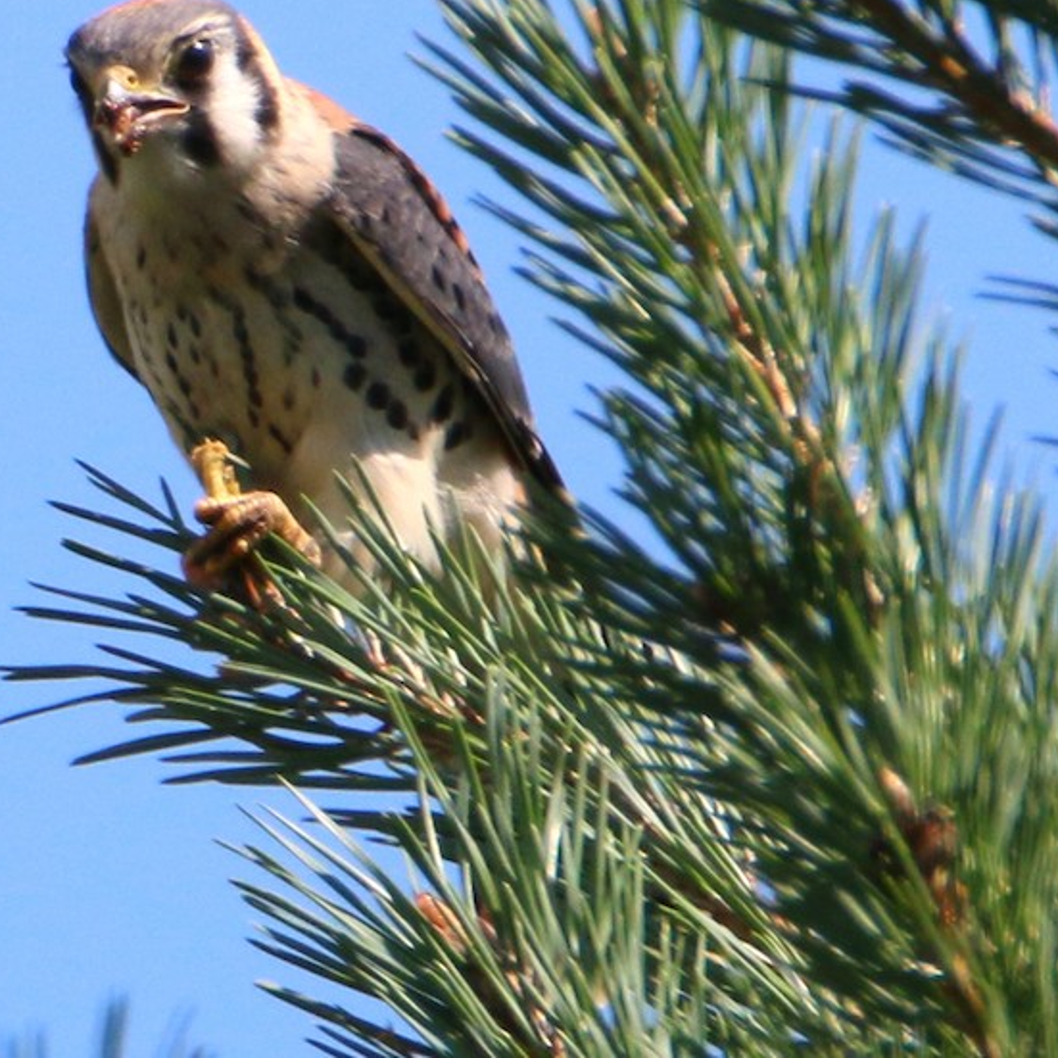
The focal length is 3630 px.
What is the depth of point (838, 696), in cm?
50.0
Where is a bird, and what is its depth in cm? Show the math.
Location: (292, 298)
Opposite edges: (108, 8), (434, 561)
Size in pixels = sqrt((434 - 108)**2 + (561 - 8)**2) = 642 px
True size ~ 16.0 cm
Depth = focal length * true size / size in pixels = 3630 * 16.0 / 642 = 90.5 cm
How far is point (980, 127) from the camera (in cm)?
52.4
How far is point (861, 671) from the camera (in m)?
0.500
